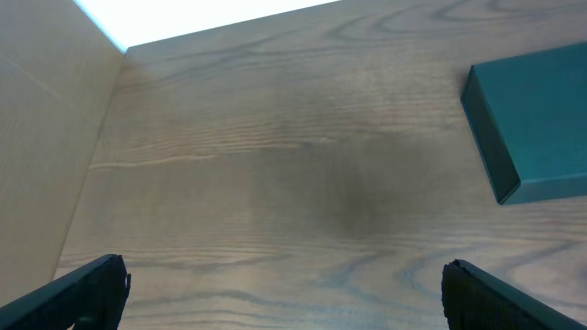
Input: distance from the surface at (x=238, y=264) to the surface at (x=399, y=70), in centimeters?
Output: About 42.4 cm.
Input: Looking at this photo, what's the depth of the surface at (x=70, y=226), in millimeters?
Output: Looks like 604 mm.
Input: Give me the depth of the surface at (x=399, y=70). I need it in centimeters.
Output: About 57.1 cm from the camera.
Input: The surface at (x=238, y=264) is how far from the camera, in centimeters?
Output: 49.3 cm or so.
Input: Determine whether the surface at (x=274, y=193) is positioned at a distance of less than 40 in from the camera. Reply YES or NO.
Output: YES
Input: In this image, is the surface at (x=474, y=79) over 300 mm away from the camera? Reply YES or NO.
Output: YES
